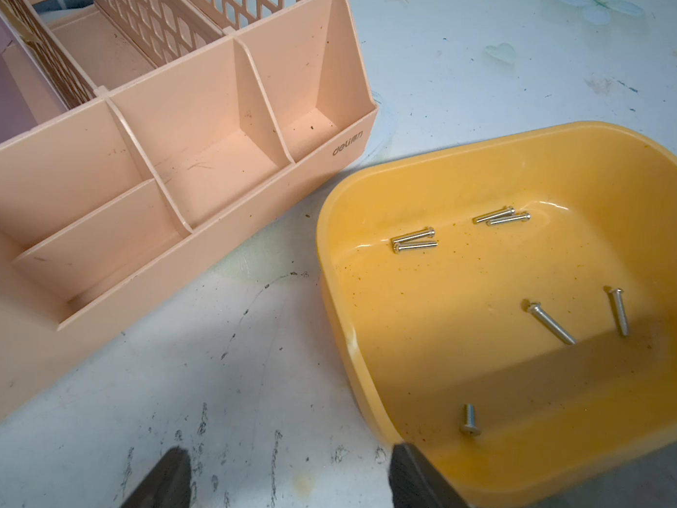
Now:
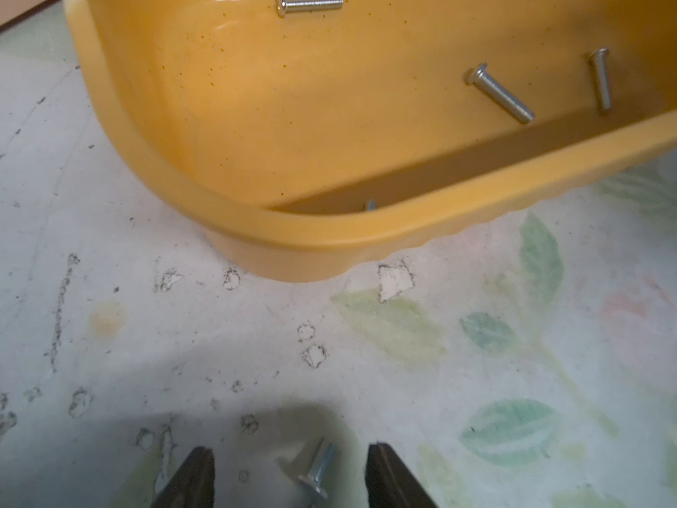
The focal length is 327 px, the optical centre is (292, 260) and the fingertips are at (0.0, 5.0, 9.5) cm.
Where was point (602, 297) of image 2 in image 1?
[632, 483]
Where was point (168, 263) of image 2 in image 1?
[338, 441]
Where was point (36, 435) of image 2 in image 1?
out of view
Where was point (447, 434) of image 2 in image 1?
out of view
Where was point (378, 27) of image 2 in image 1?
[461, 262]
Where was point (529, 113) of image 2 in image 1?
[570, 336]
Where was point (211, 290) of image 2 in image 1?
[368, 463]
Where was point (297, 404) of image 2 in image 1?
out of view
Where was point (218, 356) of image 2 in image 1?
out of view
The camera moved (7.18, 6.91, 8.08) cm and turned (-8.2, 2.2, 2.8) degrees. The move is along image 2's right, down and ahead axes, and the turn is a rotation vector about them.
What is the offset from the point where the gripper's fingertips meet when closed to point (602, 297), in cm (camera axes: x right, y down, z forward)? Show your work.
Match in image 1: (632, 483)
Lens distortion: small, but non-square pixels can throw off triangulation
Depth by eye: about 13.1 cm
Right of the camera: about 12.5 cm
Down from the camera: about 1.3 cm
From the fingertips = (right, down, depth) - fingertips = (12.5, 1.3, 13.1) - (0.0, 5.0, 9.5) = (12.5, -3.7, 3.6) cm
Between the fingers? no
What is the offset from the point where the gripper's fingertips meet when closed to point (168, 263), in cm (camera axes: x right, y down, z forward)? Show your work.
Match in image 1: (338, 441)
Lens distortion: small
Without the rotation = (338, 441) rotated by (8.2, -2.2, -2.8) degrees = (330, 381)
Parallax in x = 330 - 168 = 162 px
Pixels from centre = 330 - 292 = 38 px
Depth = (focal length * move right - pixels from centre * move ahead) / parallax = (327 * 7.18 - 38 * 8.08) / 162 = (2347.86 - 307.04) / 162 = 2040.82 / 162 = 12.6 cm
Right of the camera = (x - centre x) * depth / focal length = (168 - 292) * 12.6 / 327 = -4.8 cm
Down from the camera = (y - centre y) * depth / focal length = (263 - 260) * 12.6 / 327 = 0.1 cm
From the fingertips = (right, down, depth) - fingertips = (-4.8, 0.1, 12.6) - (0.0, 5.0, 9.5) = (-4.8, -4.9, 3.1) cm
Between the fingers? no
